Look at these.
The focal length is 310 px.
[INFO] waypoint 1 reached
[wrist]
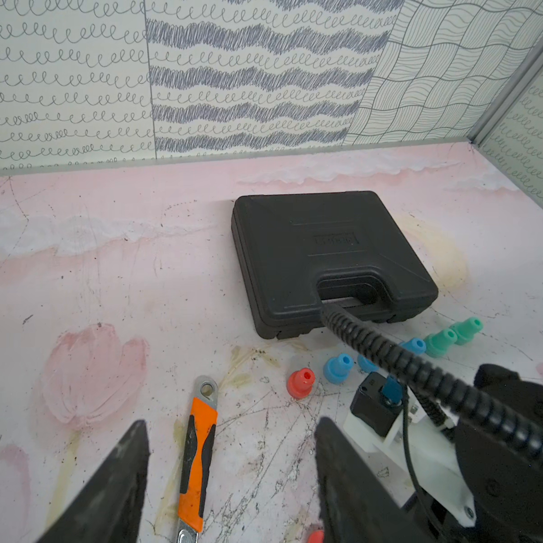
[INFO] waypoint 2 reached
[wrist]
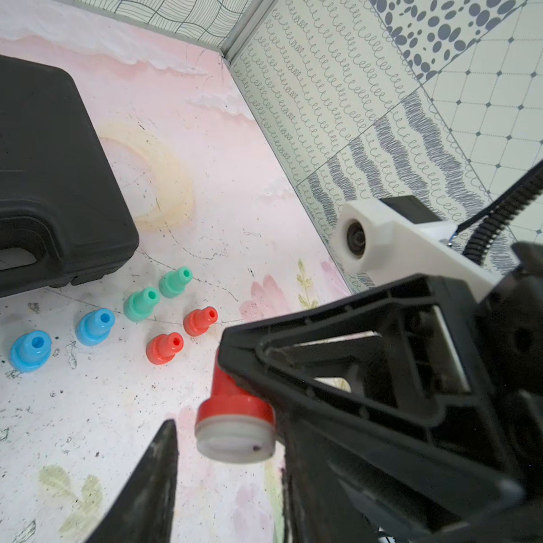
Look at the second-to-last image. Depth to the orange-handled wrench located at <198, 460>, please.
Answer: Around 29 centimeters.
